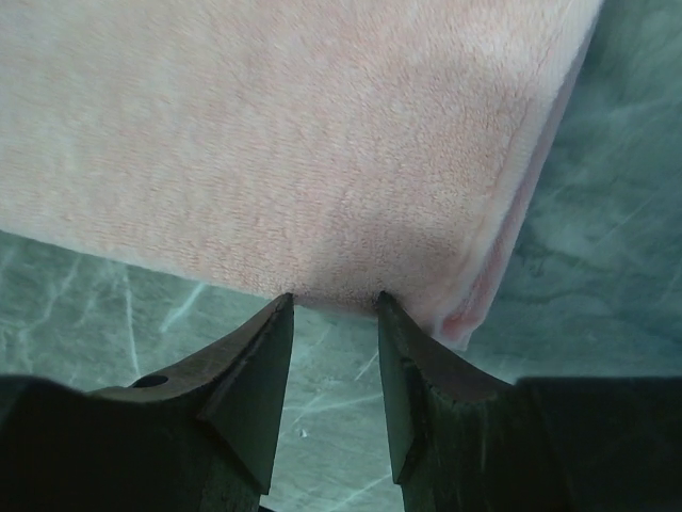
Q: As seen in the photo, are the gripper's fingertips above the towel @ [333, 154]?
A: no
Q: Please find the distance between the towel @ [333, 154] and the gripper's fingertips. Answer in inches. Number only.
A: 2.1
